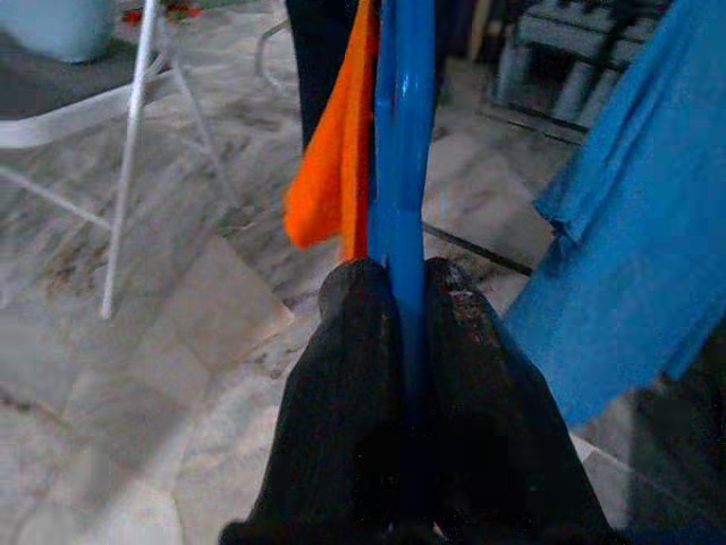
**Question:** Assess if the surface at (162, 466) is at a larger distance from the camera than the surface at (187, 91). (yes/no)
**Answer:** No

**Question:** Assess if the surface at (655, 463) is at a larger distance from the camera than the surface at (378, 316). (yes/no)
**Answer:** Yes

**Question:** I'd like the distance from the camera to the surface at (99, 508). Give it in centimeters.
**Answer:** 71.8

